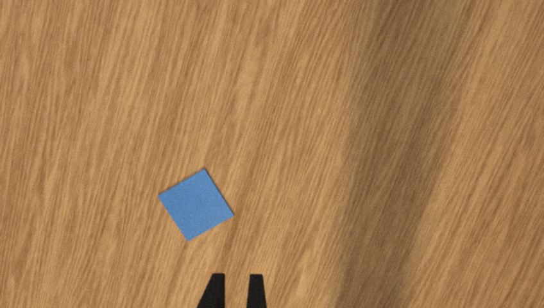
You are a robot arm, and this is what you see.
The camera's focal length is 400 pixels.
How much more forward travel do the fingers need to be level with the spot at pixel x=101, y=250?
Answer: 21.4 centimeters
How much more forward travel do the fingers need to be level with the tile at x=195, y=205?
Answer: 21.0 centimeters
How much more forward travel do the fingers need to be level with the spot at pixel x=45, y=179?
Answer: 21.5 centimeters
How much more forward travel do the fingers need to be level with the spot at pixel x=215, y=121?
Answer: 21.2 centimeters
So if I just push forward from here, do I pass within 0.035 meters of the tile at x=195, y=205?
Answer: no
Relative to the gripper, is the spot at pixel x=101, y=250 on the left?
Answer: yes
